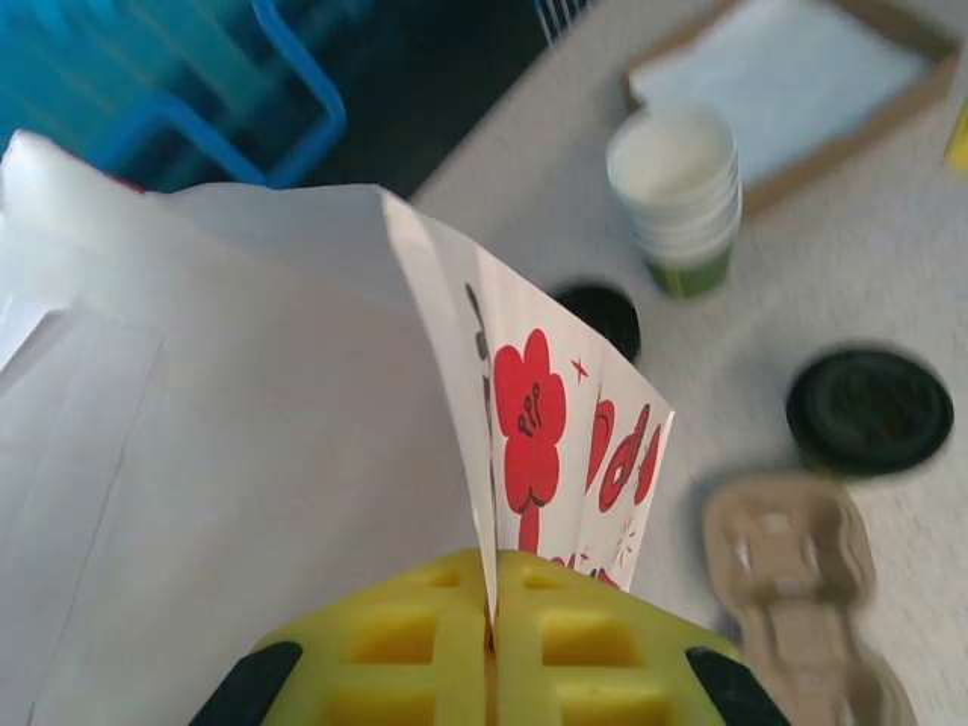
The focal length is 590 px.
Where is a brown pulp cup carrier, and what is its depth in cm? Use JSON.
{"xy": [788, 551], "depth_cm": 44.2}
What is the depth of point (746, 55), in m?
0.605
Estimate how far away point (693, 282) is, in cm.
50.2
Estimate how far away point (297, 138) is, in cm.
60.2
